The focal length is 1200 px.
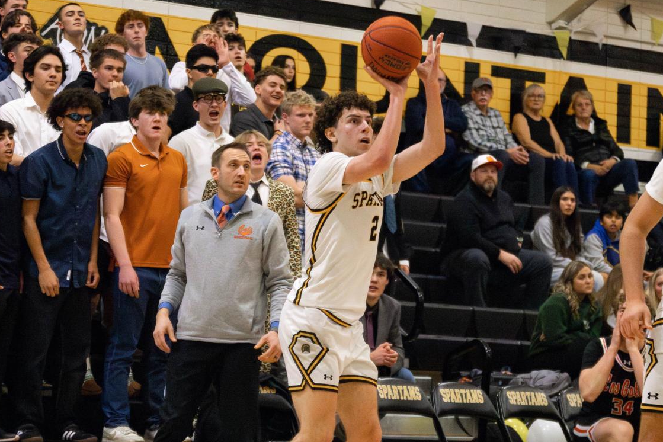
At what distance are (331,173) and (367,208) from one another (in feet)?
0.72

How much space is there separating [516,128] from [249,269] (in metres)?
7.51

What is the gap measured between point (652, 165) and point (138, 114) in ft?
29.8

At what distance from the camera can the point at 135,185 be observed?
23.3 ft

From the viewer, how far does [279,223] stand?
5.71 meters

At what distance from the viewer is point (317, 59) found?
12894mm

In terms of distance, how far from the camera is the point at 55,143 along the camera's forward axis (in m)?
6.92

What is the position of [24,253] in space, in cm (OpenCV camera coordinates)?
(-173, 18, 678)

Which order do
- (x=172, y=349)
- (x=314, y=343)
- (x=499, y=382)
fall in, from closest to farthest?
1. (x=314, y=343)
2. (x=172, y=349)
3. (x=499, y=382)

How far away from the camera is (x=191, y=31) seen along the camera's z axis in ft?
40.2

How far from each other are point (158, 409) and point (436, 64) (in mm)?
3186

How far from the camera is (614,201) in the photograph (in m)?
10.9

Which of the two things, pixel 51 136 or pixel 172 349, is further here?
pixel 51 136

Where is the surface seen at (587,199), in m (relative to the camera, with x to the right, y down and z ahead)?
(2.65, -0.22, 12.39)

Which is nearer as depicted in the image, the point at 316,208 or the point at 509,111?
the point at 316,208

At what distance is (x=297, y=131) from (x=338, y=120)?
9.11ft

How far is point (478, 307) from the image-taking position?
9.88 m

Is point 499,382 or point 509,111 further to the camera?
point 509,111

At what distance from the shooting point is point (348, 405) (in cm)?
480

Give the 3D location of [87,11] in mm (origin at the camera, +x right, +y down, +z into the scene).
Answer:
(-2370, -2038, 11750)

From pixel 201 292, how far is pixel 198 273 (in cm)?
10

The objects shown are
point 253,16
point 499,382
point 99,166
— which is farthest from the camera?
point 253,16

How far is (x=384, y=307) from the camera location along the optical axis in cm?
798
